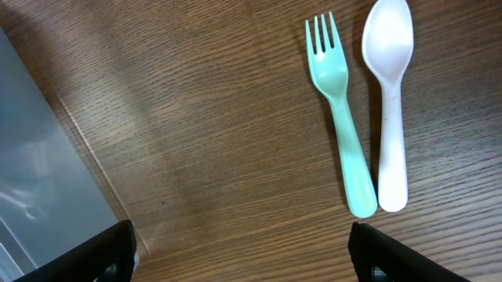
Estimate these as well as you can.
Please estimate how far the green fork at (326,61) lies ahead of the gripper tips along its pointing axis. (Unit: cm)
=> 11.3 centimetres
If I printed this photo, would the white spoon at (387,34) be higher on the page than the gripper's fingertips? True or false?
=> true
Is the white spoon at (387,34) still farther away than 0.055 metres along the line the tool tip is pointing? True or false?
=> true
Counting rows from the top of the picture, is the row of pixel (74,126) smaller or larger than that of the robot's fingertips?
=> smaller
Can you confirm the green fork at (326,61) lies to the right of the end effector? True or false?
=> true
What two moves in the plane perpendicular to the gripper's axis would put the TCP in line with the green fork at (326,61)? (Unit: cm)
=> 5.4 centimetres to the right, then 4.7 centimetres up
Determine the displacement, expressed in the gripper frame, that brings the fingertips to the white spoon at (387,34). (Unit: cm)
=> 9.1 centimetres to the right, then 6.6 centimetres up, then 11.0 centimetres forward
